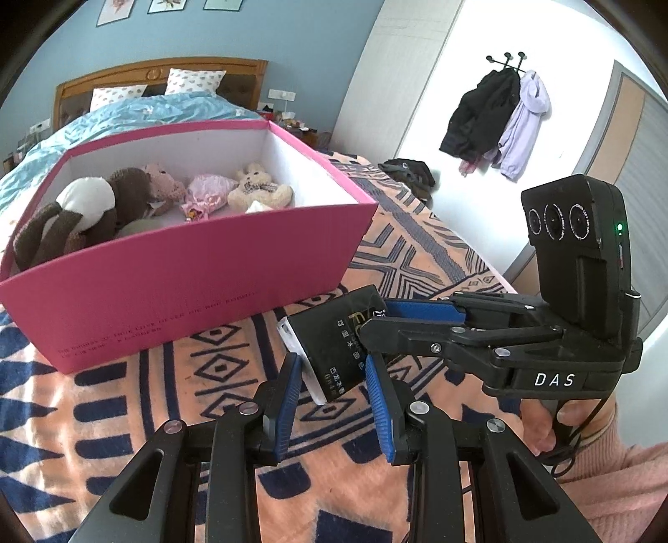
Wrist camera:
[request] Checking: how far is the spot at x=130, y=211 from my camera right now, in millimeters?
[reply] It's roughly 150 mm from the lens.
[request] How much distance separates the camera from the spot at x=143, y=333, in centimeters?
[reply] 14.6 cm.
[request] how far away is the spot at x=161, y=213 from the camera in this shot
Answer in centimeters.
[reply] It's roughly 24.1 cm from the lens.
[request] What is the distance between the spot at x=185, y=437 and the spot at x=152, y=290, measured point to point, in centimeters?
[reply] roughly 10.4 cm
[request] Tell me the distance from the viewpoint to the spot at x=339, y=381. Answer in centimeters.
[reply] About 12.0 cm from the camera.
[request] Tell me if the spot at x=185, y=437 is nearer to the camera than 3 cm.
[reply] No
